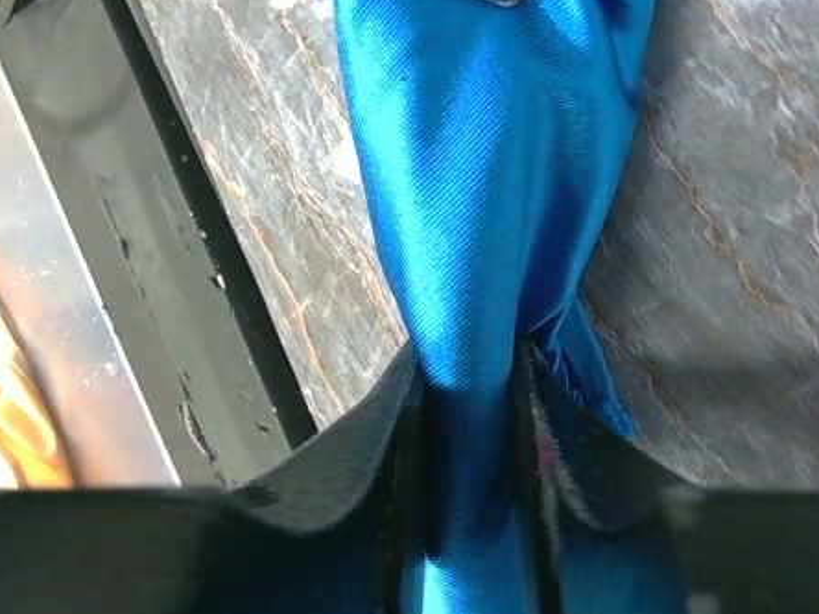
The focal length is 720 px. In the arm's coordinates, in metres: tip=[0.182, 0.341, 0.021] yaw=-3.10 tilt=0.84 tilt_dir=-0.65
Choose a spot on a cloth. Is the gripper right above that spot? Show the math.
Cloth: at (495, 115)
Where the gripper would land: (509, 339)
Gap right in the picture ≈ 0.019 m
Gap up in the picture ≈ 0.055 m
Picture right, in the arm's axes = (cos(yaw), sin(yaw)) = (cos(-3.10), sin(-3.10)) = (-0.999, -0.042)
Picture up, in the arm's axes = (-sin(yaw), cos(yaw)) = (0.042, -0.999)
Move = gap right · picture right + gap up · picture up = 0.019 · (-0.999, -0.042) + 0.055 · (0.042, -0.999) = (-0.017, -0.056) m
Goal = tip + move = (0.182, 0.341) + (-0.017, -0.056) = (0.165, 0.285) m
Length of the move = √((-0.017)² + (-0.056)²) = 0.059 m
Lined up (within 0.02 m)? 0.059 ≥ 0.02, so no
